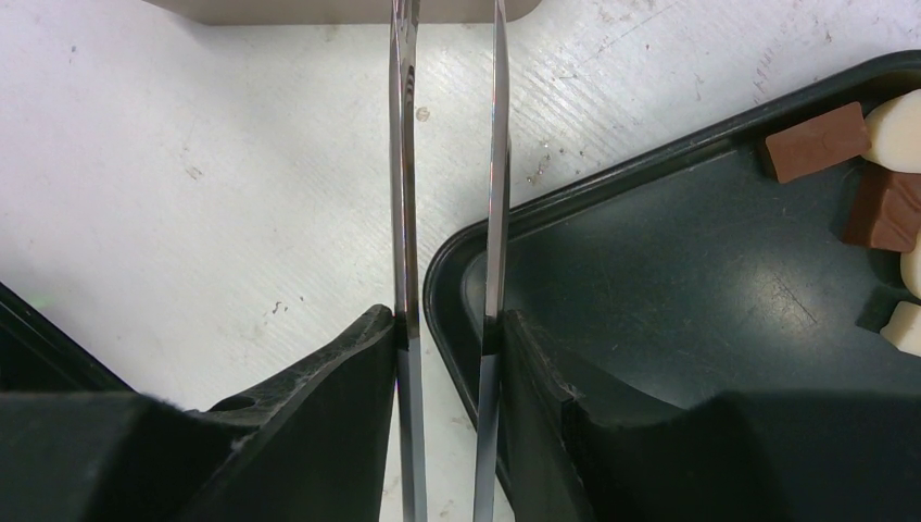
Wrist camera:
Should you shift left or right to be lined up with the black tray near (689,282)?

Easy: right.

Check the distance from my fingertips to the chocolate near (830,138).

17.3 cm away.

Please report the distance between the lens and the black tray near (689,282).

Roughly 22.5 cm from the viewpoint.

